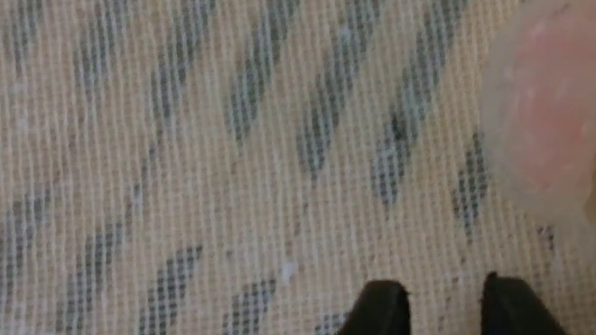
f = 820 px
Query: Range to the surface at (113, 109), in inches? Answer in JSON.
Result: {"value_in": 5.6}
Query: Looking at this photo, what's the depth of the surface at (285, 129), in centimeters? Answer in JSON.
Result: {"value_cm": 13.7}
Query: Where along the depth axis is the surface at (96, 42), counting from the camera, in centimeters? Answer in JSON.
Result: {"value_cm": 14.5}
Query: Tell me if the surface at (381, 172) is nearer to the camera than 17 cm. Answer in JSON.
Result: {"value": true}
